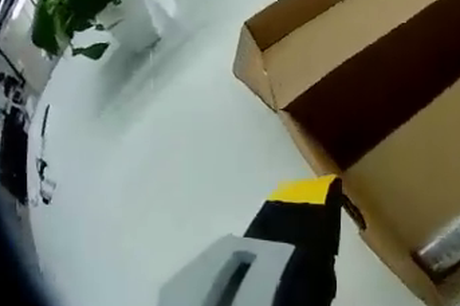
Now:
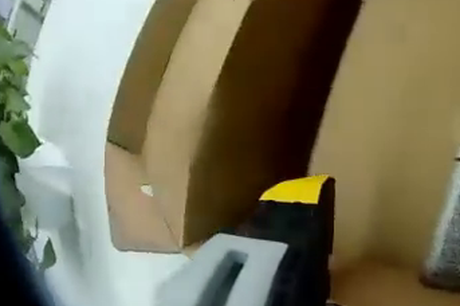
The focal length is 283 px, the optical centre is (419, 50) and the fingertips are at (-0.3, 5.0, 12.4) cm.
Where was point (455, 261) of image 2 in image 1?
[445, 250]
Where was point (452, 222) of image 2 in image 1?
out of view
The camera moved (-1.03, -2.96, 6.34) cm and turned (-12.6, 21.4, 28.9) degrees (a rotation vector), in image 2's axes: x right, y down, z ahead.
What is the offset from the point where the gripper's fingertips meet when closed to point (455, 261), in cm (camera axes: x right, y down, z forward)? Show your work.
Same point in image 1: (445, 250)
Lens distortion: too large to triangulate
Estimated depth: about 13.0 cm
Right of the camera: about 2.0 cm
Down from the camera: about 12.1 cm
Offset = (right, down, depth) - fingertips = (2.0, 12.1, 13.0) - (-0.3, 5.0, 12.4) = (2.3, 7.1, 0.6) cm
If I closed now, would that point be between the fingertips? no
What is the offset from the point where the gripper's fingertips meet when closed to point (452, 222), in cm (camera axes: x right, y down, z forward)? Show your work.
Same point in image 1: out of view, so can't triangulate
Estimated depth: about 13.9 cm
Right of the camera: about 1.9 cm
Down from the camera: about 9.7 cm
Offset = (right, down, depth) - fingertips = (1.9, 9.7, 13.9) - (-0.3, 5.0, 12.4) = (2.2, 4.7, 1.5) cm
If I closed now, would that point be between the fingertips? no
